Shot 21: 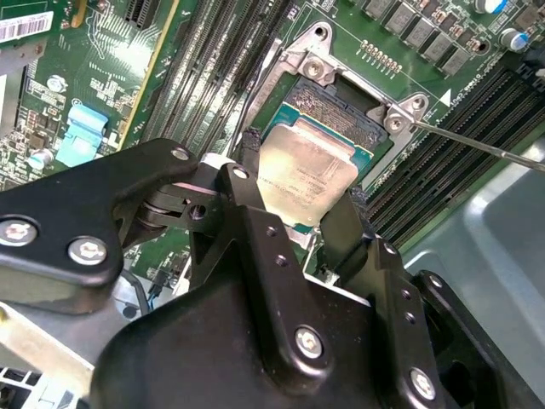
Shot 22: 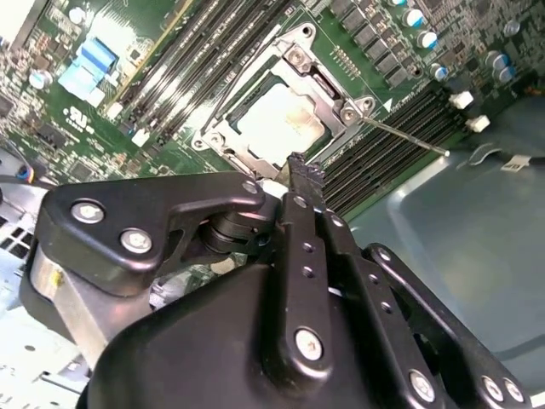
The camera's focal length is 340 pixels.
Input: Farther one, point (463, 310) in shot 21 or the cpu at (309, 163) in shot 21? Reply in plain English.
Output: It would be the cpu at (309, 163) in shot 21.
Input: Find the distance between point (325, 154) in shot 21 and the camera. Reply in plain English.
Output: 5.5 inches from the camera.
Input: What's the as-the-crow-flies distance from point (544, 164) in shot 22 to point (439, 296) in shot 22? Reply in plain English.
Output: Roughly 3.4 inches in a straight line.
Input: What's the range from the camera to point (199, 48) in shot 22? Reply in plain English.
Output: That's 7.3 inches.
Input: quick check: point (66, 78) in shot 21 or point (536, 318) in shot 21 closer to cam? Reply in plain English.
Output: Looks like point (536, 318) in shot 21.
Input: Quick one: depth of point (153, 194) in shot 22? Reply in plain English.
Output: It's about 3.4 inches away.
